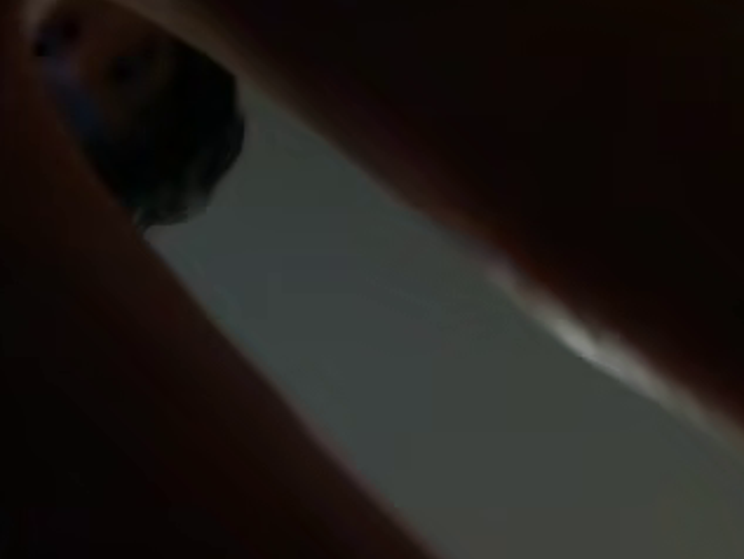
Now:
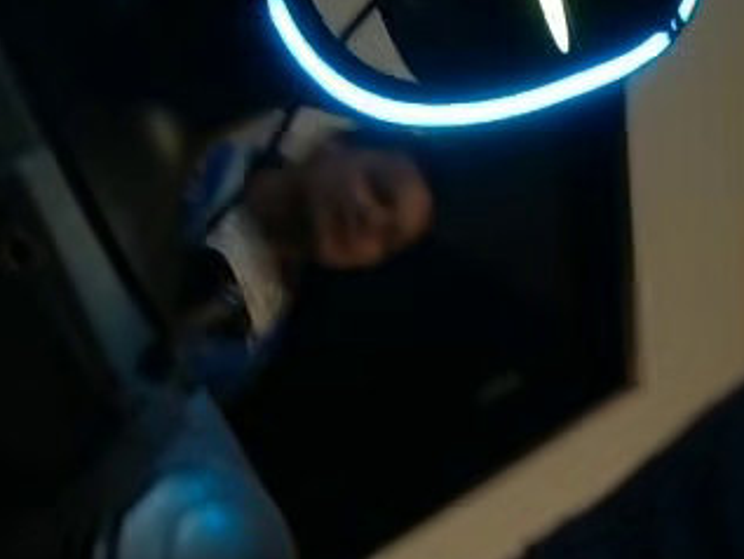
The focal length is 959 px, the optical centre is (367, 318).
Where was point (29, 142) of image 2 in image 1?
moved
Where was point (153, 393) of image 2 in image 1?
moved
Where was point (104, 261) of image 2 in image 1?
moved
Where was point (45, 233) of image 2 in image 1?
moved
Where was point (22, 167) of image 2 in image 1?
moved
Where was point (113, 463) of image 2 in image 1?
moved
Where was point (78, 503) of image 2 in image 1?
moved
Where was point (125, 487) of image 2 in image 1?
moved
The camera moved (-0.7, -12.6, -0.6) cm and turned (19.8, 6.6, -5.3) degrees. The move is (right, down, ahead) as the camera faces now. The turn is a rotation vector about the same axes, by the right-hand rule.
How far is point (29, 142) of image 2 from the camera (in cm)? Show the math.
Match in image 1: it moved, so can't triangulate
Estimated depth: about 9.9 cm
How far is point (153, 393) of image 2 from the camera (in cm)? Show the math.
Match in image 1: it moved, so can't triangulate
Estimated depth: about 11.1 cm
